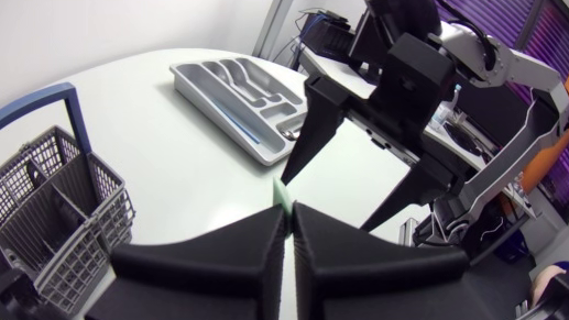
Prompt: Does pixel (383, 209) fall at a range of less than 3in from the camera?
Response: no

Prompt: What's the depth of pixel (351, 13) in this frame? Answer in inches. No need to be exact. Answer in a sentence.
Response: Measured from the camera, pixel (351, 13) is 72in away.

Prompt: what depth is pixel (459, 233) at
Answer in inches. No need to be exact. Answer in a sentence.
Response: Pixel (459, 233) has a depth from the camera of 13in.

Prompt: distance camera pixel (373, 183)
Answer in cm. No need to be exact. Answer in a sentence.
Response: The range from the camera to pixel (373, 183) is 59cm.

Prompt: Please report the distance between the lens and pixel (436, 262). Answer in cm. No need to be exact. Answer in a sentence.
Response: Looking through the camera, pixel (436, 262) is about 4cm away.

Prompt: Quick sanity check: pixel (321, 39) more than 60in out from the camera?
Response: no

